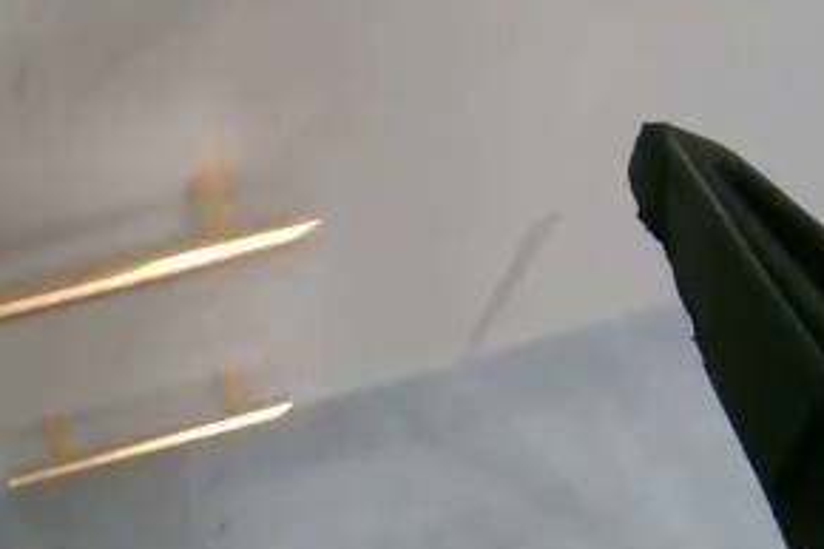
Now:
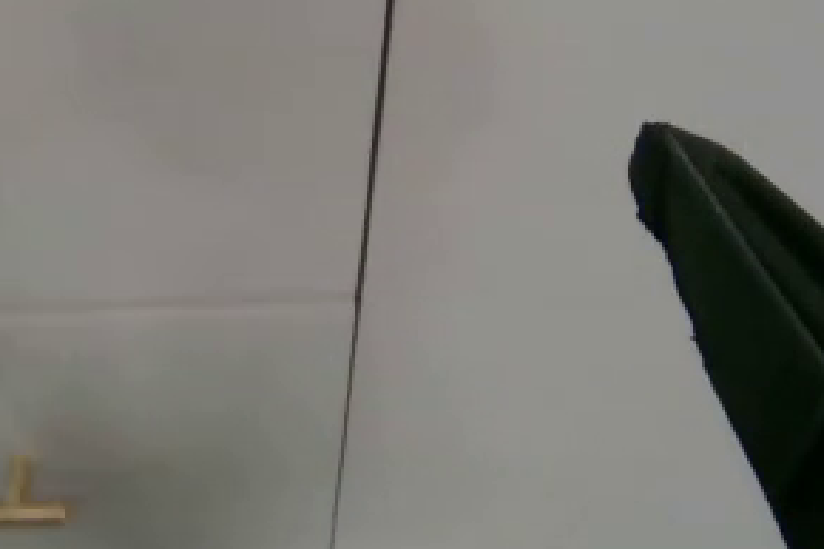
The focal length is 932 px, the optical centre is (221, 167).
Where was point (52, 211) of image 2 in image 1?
out of view
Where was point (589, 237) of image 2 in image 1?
out of view
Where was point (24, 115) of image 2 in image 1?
out of view
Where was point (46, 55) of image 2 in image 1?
out of view
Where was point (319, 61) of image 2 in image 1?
out of view
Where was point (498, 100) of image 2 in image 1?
out of view
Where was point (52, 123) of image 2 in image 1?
out of view
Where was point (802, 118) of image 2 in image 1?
out of view
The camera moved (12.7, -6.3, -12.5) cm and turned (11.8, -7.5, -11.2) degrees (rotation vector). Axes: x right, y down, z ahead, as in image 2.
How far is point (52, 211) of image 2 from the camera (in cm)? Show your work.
In image 1: out of view, so can't triangulate
Estimated depth ≈ 37.1 cm
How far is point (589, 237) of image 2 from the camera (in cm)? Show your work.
In image 1: out of view, so can't triangulate
Estimated depth ≈ 41.0 cm
